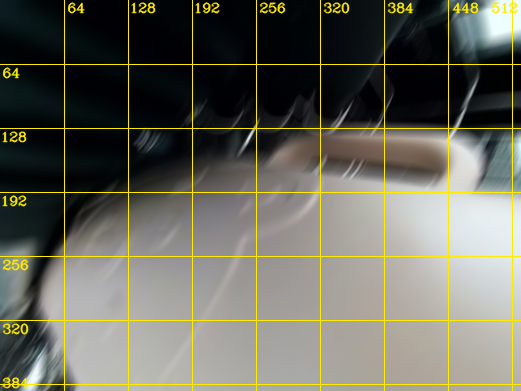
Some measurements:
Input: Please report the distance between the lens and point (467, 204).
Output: 4.9 cm
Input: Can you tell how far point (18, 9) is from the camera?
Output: 3.7 cm
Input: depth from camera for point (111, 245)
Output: 6.2 cm
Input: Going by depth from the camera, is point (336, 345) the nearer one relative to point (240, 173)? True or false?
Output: true
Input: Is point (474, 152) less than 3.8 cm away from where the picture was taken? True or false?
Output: false
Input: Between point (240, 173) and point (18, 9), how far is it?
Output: 4.8 cm
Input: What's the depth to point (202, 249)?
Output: 5.3 cm
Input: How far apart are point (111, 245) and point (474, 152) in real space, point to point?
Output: 9.6 cm
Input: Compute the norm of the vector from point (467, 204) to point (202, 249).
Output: 5.0 cm
